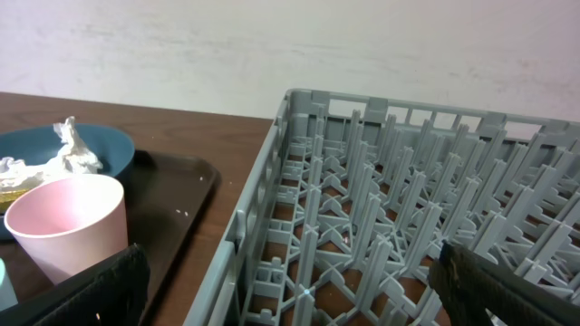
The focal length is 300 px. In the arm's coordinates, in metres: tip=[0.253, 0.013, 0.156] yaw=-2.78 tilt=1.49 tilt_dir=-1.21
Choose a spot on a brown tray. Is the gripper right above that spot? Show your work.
Brown tray: pixel (177, 196)
Going straight down, the gripper lands: below the picture
Error right in the picture: about -0.136 m
Error up in the picture: about 0.243 m
Picture right, in the arm's axes = (cos(yaw), sin(yaw)) = (cos(-2.78), sin(-2.78)) = (-0.935, -0.354)
Picture up, in the arm's axes = (-sin(yaw), cos(yaw)) = (0.354, -0.935)
Move = error right * picture right + error up * picture up = -0.136 * (-0.935, -0.354) + 0.243 * (0.354, -0.935) = (0.213, -0.179) m
Goal = tip + move = (0.253, 0.013) + (0.213, -0.179) = (0.466, -0.166) m
Length of the move = sqrt(0.213^2 + (-0.179)^2) = 0.278 m
Lined up (within 0.02 m)? 0.278 >= 0.02, so no
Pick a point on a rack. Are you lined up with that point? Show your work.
Rack: pixel (409, 208)
Going straight down, the gripper lands: below the picture
Error right in the picture: about 0.138 m
Error up in the picture: about 0.190 m
Picture right, in the arm's axes = (cos(yaw), sin(yaw)) = (cos(-2.78), sin(-2.78)) = (-0.935, -0.354)
Picture up, in the arm's axes = (-sin(yaw), cos(yaw)) = (0.354, -0.935)
Move = error right * picture right + error up * picture up = 0.138 * (-0.935, -0.354) + 0.190 * (0.354, -0.935) = (-0.062, -0.227) m
Goal = tip + move = (0.253, 0.013) + (-0.062, -0.227) = (0.191, -0.214) m
Length of the move = sqrt((-0.062)^2 + (-0.227)^2) = 0.235 m
Lined up (within 0.02 m)? 0.235 >= 0.02, so no
